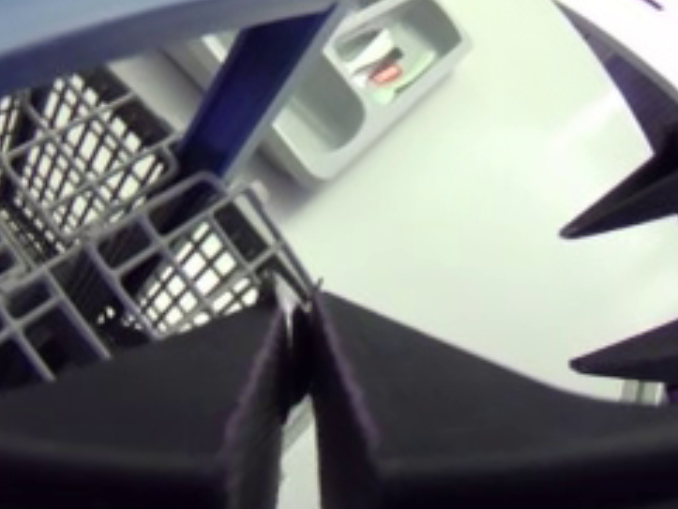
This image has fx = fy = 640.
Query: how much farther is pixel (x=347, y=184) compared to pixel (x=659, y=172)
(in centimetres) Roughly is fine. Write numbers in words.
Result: eighteen centimetres
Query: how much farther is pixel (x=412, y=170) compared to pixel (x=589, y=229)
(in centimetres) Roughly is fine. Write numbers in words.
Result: twenty-three centimetres
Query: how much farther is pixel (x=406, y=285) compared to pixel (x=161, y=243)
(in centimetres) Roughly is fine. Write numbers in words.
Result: twenty-four centimetres
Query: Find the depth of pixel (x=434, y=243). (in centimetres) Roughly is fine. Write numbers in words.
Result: forty-three centimetres
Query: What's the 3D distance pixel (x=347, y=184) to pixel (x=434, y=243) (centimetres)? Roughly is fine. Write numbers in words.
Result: seven centimetres
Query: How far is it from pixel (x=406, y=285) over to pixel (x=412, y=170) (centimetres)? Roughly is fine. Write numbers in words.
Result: ten centimetres
